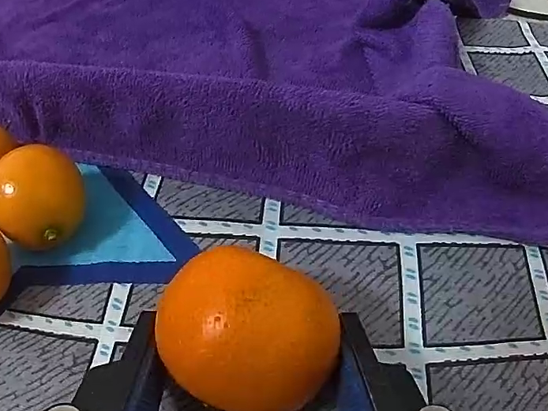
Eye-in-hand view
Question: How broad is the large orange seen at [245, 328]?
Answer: 4.0 cm.

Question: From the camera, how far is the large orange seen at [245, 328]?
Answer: 9.4 cm.

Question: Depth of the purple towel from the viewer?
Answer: 20.8 cm.

